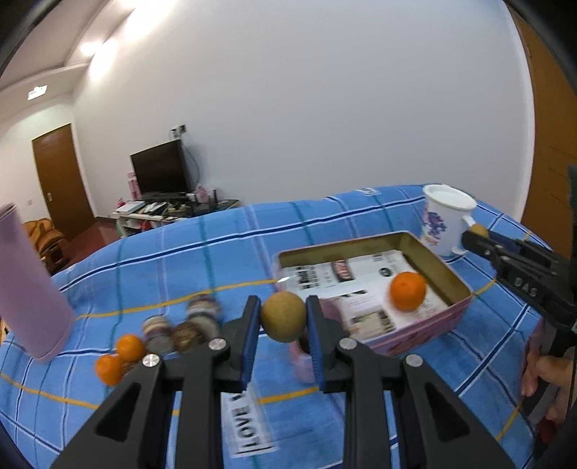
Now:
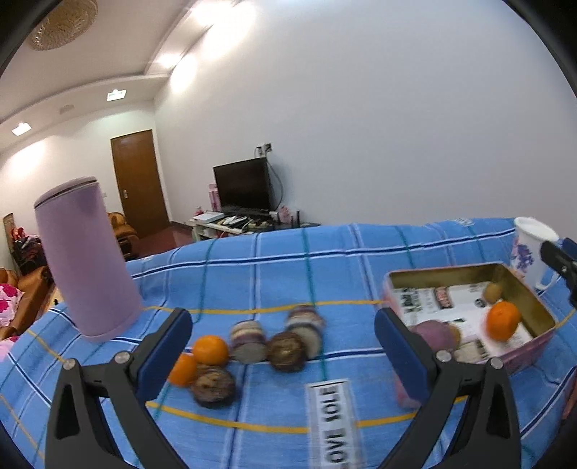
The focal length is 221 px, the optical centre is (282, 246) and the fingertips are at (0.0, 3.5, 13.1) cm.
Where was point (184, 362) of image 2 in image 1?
[112, 363]
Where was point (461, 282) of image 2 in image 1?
[364, 253]
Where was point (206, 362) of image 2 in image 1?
[128, 359]
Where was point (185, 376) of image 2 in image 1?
[115, 375]
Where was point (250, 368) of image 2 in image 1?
[165, 359]
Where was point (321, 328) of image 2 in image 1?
[217, 314]
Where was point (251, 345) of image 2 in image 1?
[159, 338]
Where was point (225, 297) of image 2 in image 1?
[139, 295]
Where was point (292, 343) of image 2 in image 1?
[189, 333]
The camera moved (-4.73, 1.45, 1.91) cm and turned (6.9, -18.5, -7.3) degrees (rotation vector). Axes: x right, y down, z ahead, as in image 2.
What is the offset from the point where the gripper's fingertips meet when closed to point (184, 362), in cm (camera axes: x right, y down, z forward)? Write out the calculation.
Match in image 1: (112, 363)
Lens distortion: too large to triangulate
Estimated depth ~ 17.5 cm
Right of the camera ~ -9.3 cm
Down from the camera ~ 11.0 cm
From the fingertips = (right, down, depth) - fingertips = (-9.3, 11.0, 17.5) - (0.0, 3.5, 13.1) = (-9.3, 7.5, 4.4) cm
Between the fingers? no
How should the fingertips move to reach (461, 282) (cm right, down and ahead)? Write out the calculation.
Match in image 1: (364, 253)
Lens distortion: too large to triangulate
Estimated depth ~ 22.7 cm
Right of the camera ~ 24.7 cm
Down from the camera ~ 4.9 cm
From the fingertips = (right, down, depth) - fingertips = (24.7, 4.9, 22.7) - (0.0, 3.5, 13.1) = (24.7, 1.4, 9.6) cm
Between the fingers? no
